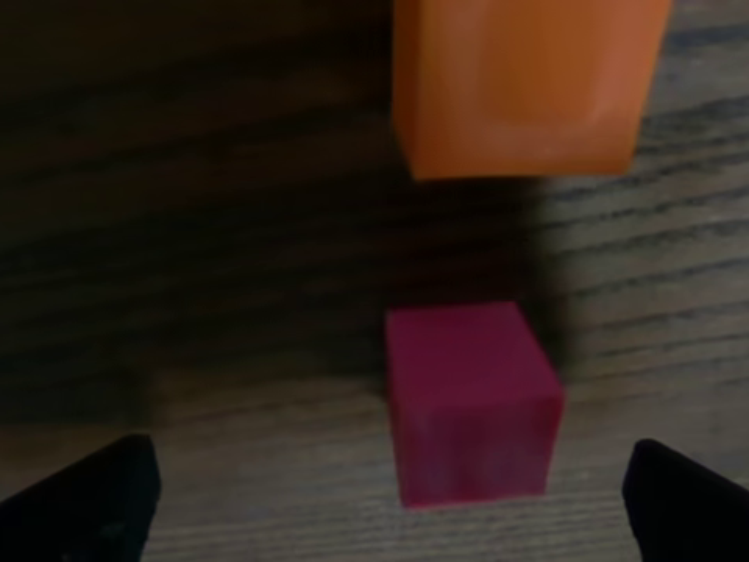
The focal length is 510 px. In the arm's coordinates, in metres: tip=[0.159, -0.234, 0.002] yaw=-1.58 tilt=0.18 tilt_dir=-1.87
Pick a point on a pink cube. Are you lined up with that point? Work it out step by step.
Pink cube: pixel (473, 400)
Spot straight below the gripper: (378, 411)
Error right in the image ≈ 0.013 m
Error up in the image ≈ 0.026 m
Image right, in the arm's axes = (cos(yaw), sin(yaw)) = (cos(-1.58), sin(-1.58)) = (-0.009, -1.000)
Image up, in the arm's axes = (-sin(yaw), cos(yaw)) = (1.000, -0.009)
Move = error right × image right + error up × image up = 0.013 × (-0.009, -1.000) + 0.026 × (1.000, -0.009) = (0.026, -0.013) m
Target = tip + move = (0.159, -0.234) + (0.026, -0.013) = (0.185, -0.247) m
Distance to move = √(0.026² + (-0.013)²) = 0.029 m
Lined up (within 0.02 m)? 0.029 ≥ 0.02, so no
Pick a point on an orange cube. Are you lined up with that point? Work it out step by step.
Orange cube: pixel (529, 85)
Spot straight below the gripper: (378, 411)
Error right in the image ≈ 0.014 m
Error up in the image ≈ 0.071 m
Image right, in the arm's axes = (cos(yaw), sin(yaw)) = (cos(-1.58), sin(-1.58)) = (-0.009, -1.000)
Image up, in the arm's axes = (-sin(yaw), cos(yaw)) = (1.000, -0.009)
Move = error right × image right + error up × image up = 0.014 × (-0.009, -1.000) + 0.071 × (1.000, -0.009) = (0.071, -0.015) m
Target = tip + move = (0.159, -0.234) + (0.071, -0.015) = (0.230, -0.249) m
Distance to move = √(0.071² + (-0.015)²) = 0.073 m
Lined up (within 0.02 m)? 0.073 ≥ 0.02, so no
